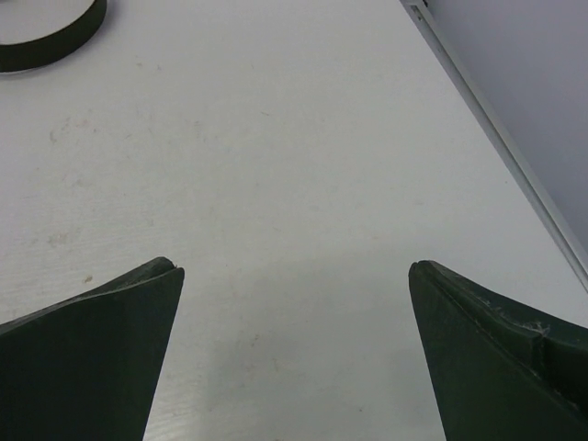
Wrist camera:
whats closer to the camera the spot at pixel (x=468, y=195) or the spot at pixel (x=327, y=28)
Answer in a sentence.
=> Of the spot at pixel (x=468, y=195) and the spot at pixel (x=327, y=28), the camera is closer to the spot at pixel (x=468, y=195).
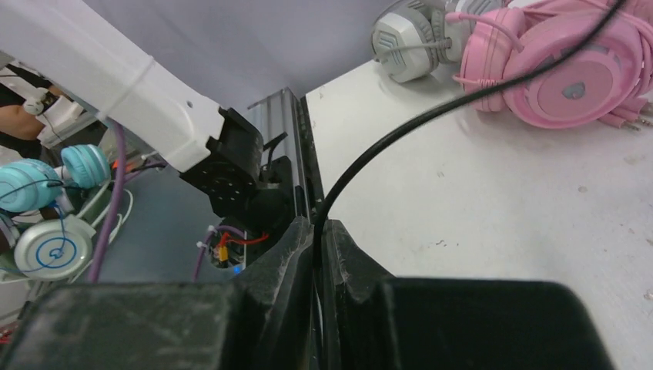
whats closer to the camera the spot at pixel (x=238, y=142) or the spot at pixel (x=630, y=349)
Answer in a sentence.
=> Of the spot at pixel (x=238, y=142) and the spot at pixel (x=630, y=349), the camera is closer to the spot at pixel (x=630, y=349).
